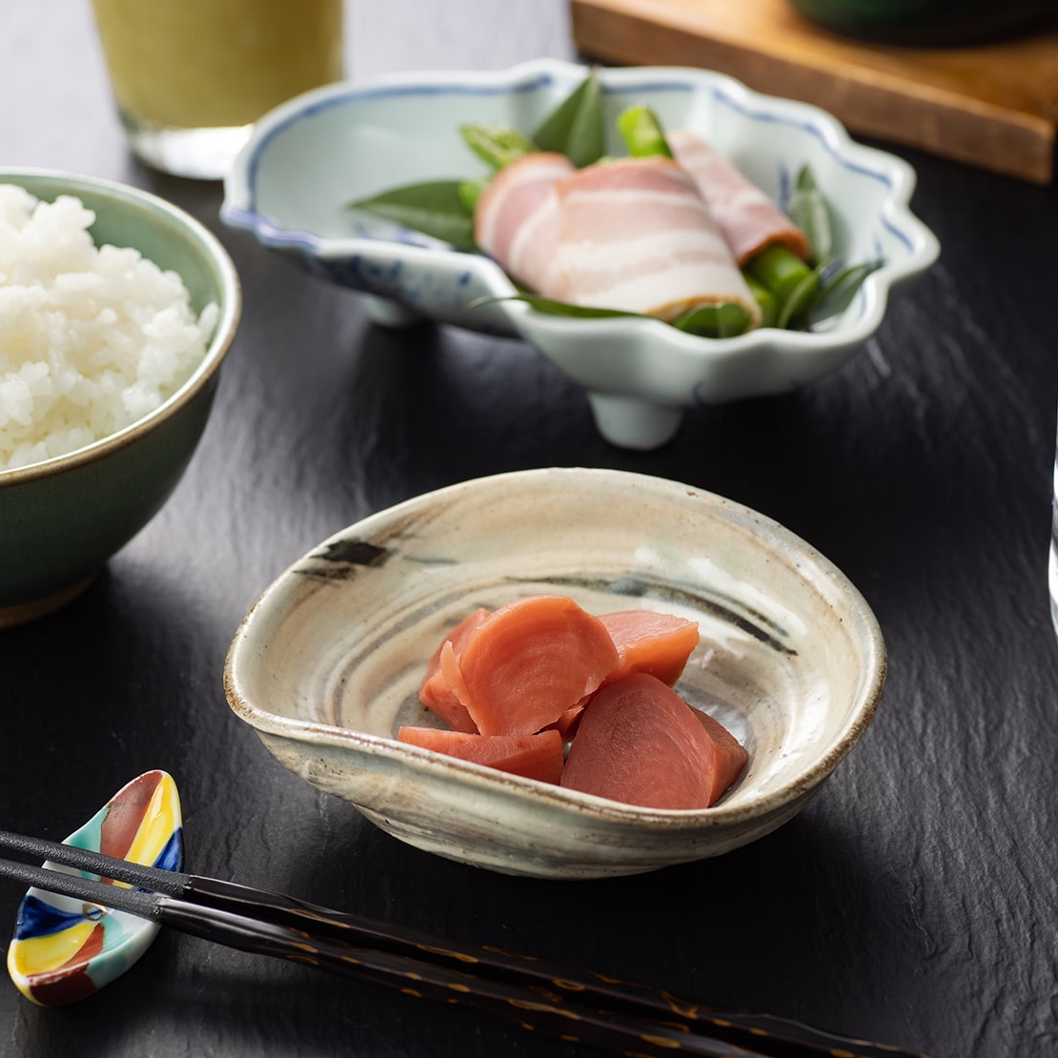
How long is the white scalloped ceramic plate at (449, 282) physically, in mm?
171mm

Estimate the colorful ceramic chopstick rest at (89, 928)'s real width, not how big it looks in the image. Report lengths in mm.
24mm

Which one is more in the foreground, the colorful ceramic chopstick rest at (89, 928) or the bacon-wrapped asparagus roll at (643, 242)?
The colorful ceramic chopstick rest

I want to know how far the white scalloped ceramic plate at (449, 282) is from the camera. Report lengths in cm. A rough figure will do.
56cm

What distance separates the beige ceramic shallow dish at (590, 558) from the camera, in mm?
506mm

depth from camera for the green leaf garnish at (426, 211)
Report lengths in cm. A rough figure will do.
62cm

